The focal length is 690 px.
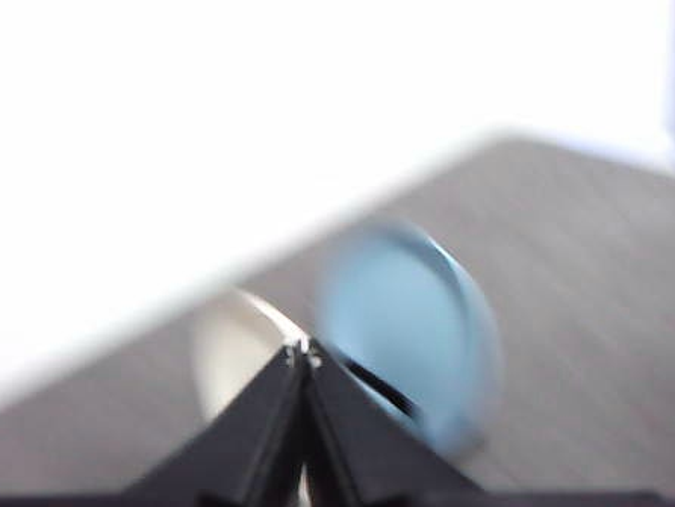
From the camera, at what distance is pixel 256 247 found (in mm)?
1004

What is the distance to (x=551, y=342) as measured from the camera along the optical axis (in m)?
0.782

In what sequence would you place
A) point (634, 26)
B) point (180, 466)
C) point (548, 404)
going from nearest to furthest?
point (180, 466)
point (548, 404)
point (634, 26)

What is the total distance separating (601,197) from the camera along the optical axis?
1025 millimetres

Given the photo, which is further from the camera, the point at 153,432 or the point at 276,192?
the point at 276,192

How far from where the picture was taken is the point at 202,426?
742 millimetres

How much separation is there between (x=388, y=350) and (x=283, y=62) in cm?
44.6

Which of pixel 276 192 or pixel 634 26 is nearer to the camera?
pixel 276 192

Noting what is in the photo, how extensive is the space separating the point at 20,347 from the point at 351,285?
0.409 metres

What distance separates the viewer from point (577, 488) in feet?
2.039

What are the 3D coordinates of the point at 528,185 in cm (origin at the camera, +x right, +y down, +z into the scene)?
(29.7, -10.7, 108.3)

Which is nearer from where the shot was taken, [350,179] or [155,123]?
[155,123]

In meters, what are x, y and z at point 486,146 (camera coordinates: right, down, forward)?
(0.262, -0.190, 1.217)

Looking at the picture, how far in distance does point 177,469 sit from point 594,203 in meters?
1.013

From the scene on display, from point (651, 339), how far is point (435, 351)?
0.268 metres

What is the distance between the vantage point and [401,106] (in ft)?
3.614

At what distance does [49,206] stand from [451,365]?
486mm

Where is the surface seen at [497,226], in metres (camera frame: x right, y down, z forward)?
(0.228, -0.040, 0.998)

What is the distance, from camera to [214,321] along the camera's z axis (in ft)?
2.040

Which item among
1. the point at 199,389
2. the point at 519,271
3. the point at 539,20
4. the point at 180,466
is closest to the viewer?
the point at 180,466

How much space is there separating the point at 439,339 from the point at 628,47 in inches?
41.03

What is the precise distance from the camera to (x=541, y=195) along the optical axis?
3.449 ft

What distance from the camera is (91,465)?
2.348 ft
